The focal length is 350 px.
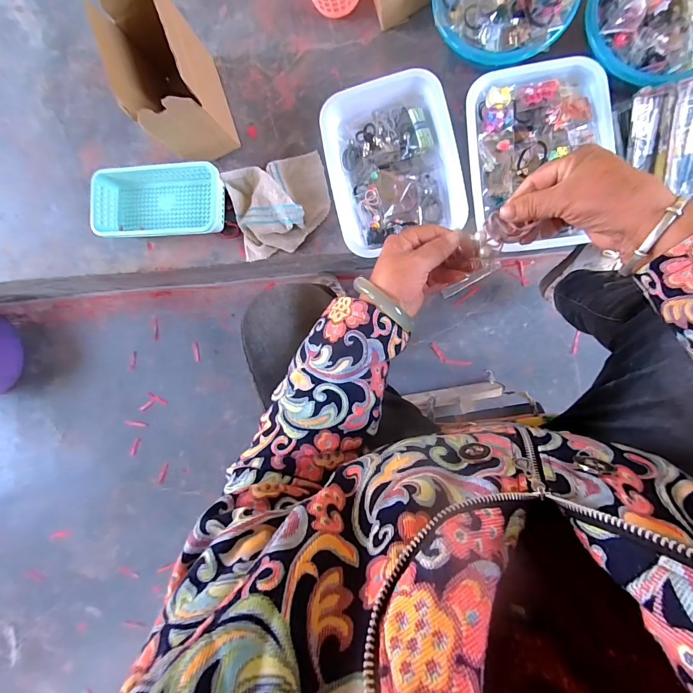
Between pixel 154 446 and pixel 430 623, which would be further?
pixel 154 446

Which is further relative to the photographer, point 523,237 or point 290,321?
point 290,321

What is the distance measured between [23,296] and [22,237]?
0.185 metres

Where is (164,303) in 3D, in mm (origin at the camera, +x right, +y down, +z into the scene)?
(-471, -117, 934)

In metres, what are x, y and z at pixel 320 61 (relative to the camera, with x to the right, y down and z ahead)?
(-0.048, -0.547, 0.648)

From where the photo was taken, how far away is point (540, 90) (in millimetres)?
530

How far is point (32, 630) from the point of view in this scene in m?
1.115

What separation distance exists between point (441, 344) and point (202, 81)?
68.8cm

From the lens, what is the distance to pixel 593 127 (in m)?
0.521

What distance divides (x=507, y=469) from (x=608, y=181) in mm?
224

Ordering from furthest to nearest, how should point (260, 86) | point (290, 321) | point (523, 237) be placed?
point (260, 86) → point (290, 321) → point (523, 237)

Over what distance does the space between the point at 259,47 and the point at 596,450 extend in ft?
2.851

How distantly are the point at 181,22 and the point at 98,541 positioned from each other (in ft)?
3.998

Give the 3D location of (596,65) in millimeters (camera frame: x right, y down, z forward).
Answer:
(390, -438, 502)

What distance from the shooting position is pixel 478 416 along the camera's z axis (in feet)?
1.878

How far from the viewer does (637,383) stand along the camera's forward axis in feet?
1.086

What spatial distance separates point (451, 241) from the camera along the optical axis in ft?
1.055

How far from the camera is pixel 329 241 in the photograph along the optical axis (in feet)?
2.212

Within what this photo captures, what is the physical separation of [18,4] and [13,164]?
345 mm

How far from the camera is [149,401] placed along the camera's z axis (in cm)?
96.6

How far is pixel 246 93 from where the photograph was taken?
0.683m

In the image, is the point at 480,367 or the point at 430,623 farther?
the point at 480,367

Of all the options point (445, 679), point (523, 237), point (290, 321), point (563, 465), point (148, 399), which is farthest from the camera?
point (148, 399)
